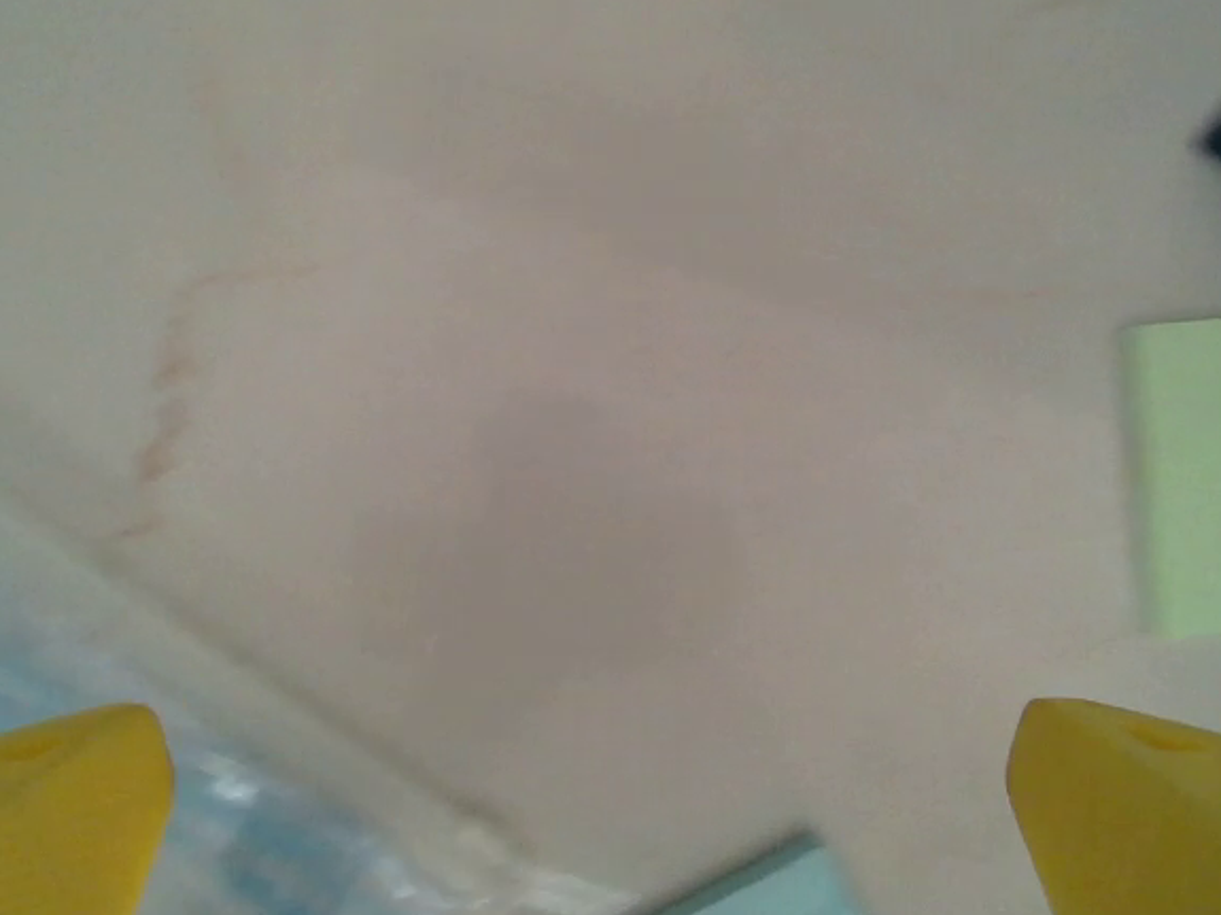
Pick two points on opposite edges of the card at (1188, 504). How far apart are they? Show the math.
Real size: about 7.8 cm
Opposite edges: (1188, 321), (1188, 635)
Size in the image = 635 - 321 = 314 px
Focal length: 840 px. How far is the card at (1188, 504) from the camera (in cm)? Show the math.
Distance from the camera = focal length * real size / size in the image = 840 * 7.8 / 314 = 20.9 cm
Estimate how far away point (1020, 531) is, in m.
0.203
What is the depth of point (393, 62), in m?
0.199
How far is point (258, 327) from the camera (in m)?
0.197
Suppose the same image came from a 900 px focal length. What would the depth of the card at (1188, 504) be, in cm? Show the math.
Distance from the camera = focal length * real size / size in the image = 900 * 7.8 / 314 = 22.4 cm
